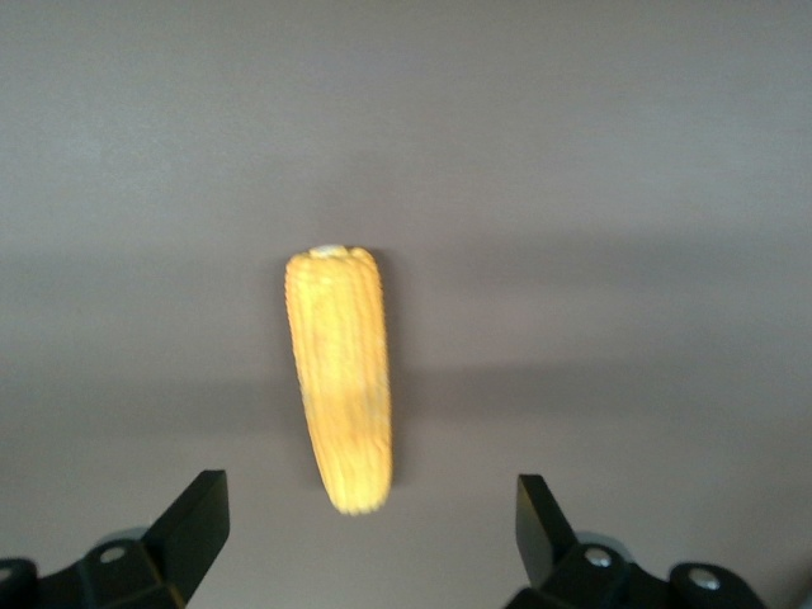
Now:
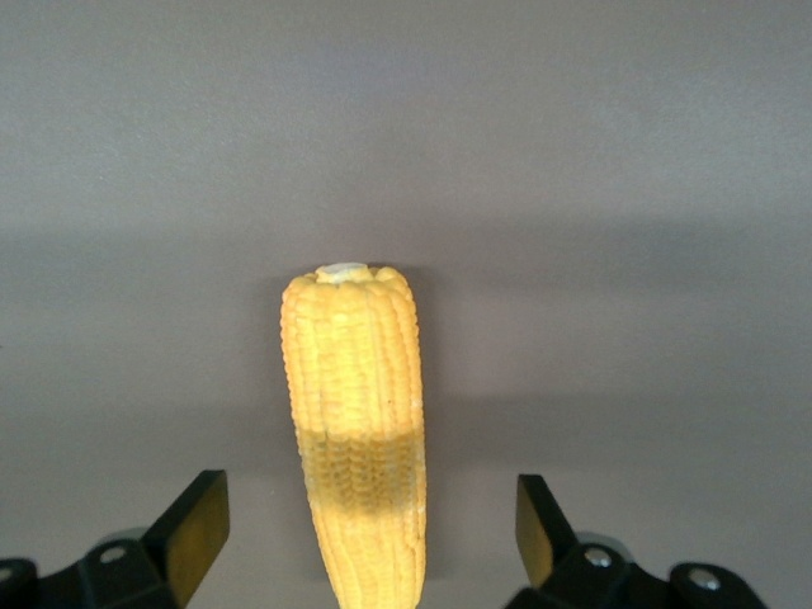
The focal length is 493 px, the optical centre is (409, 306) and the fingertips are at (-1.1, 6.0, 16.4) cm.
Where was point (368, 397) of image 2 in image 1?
[346, 335]
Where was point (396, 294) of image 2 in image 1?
[364, 265]
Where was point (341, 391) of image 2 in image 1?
[327, 330]
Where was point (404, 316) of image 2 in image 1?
[369, 280]
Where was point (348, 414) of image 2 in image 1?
[332, 347]
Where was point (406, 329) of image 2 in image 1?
[372, 289]
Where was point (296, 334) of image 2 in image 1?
[296, 292]
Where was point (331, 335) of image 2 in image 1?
[320, 292]
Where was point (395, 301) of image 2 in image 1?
[363, 269]
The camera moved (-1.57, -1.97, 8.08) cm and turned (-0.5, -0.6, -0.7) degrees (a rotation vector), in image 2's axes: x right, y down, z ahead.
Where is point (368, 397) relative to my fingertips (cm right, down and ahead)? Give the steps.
In image 1: (346, 335)
Lens distortion: small
Corrected for the turn = (346, 335) rotated by (0.5, 0.6, 0.7) degrees = (351, 330)
Shift in y = 330 − 397 = -67 px
Pixels from centre = 330 − 306 = 24 px
Depth = (focal length × move down − pixels from centre × move ahead) ÷ shift = (493 × (-1.97) − 24 × 8.08) ÷ (-67) = (-971.21 − 193.92) ÷ (-67) = -1165.13 ÷ (-67) = 17.4 cm
Right of the camera = (x − centre x) × depth ÷ focal length = (368 − 409) × 17.4 ÷ 493 = -1.4 cm
Down from the camera = (y − centre y) × depth ÷ focal length = (397 − 306) × 17.4 ÷ 493 = 3.2 cm
From the fingertips = (right, down, depth) − fingertips = (-1.4, 3.2, 17.4) − (-1.1, 6.0, 16.4) = (-0.3, -2.8, 1.0) cm
Is that point where the fingertips would close? no
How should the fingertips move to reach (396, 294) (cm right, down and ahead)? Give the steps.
In image 1: (364, 265)
Lens distortion: small
Corrected for the turn = (364, 265) rotated by (0.5, 0.6, 0.7) degrees = (370, 260)
Shift in y = 260 − 294 = -34 px
Pixels from centre = 260 − 306 = -46 px
Depth = (focal length × move down − pixels from centre × move ahead) ÷ shift = (493 × (-1.97) − (-46) × 8.08) ÷ (-34) = (-971.21 − (-371.68)) ÷ (-34) = -599.53 ÷ (-34) = 17.6 cm
Right of the camera = (x − centre x) × depth ÷ focal length = (396 − 409) × 17.6 ÷ 493 = -0.5 cm
Down from the camera = (y − centre y) × depth ÷ focal length = (294 − 306) × 17.6 ÷ 493 = -0.4 cm
From the fingertips = (right, down, depth) − fingertips = (-0.5, -0.4, 17.6) − (-1.1, 6.0, 16.4) = (0.6, -6.4, 1.2) cm
Is that point where the fingertips would close? no
